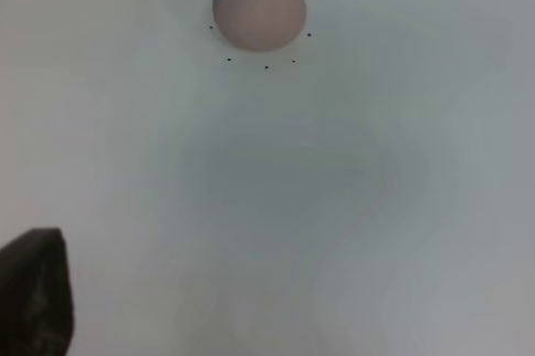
Check whether the peach sits less than 70 centimetres away from the jaw tips.
Answer:
yes
